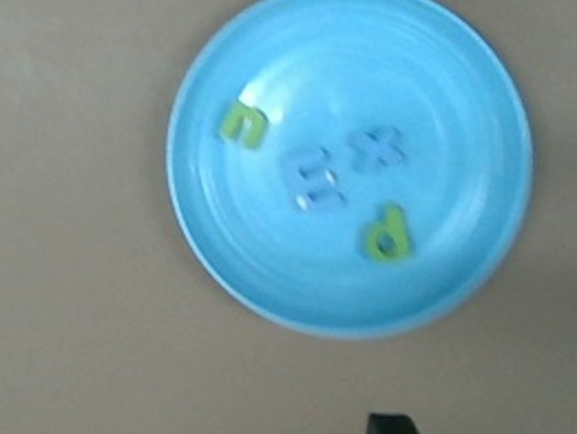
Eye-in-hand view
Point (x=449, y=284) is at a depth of 50.5 cm.
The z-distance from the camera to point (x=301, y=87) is 50.1 cm.
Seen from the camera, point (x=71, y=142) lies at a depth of 51.4 cm.
